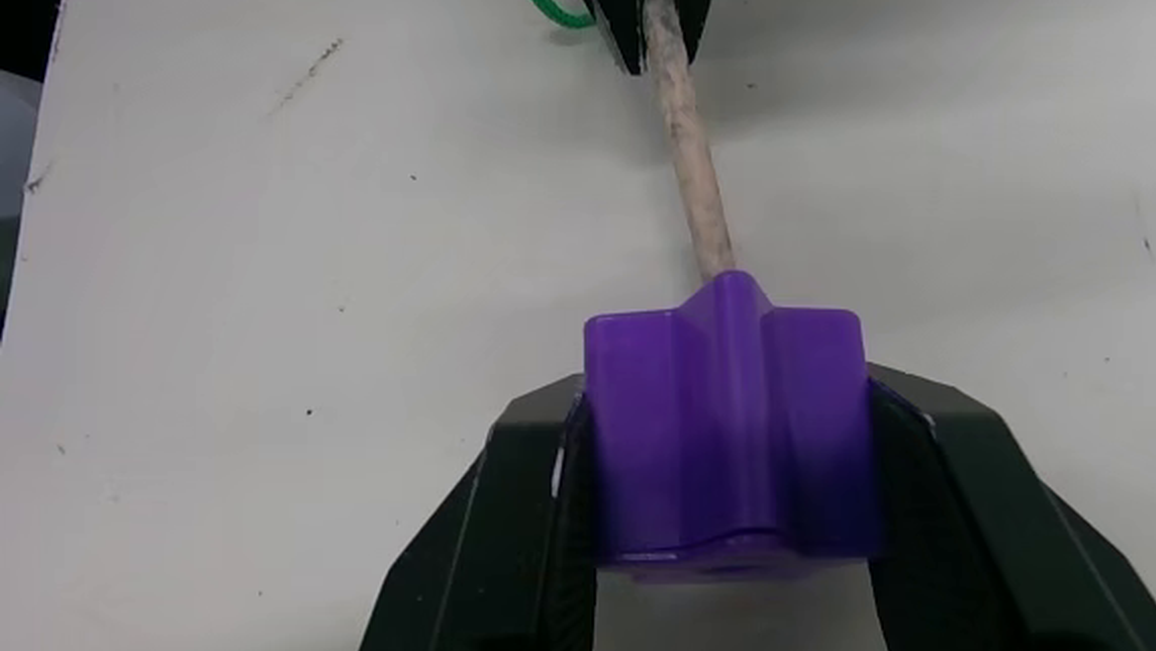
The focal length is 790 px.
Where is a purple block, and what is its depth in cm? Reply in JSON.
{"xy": [724, 397], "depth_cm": 7.9}
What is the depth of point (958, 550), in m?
0.065
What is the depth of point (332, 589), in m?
0.099
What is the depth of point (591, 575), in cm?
8.0
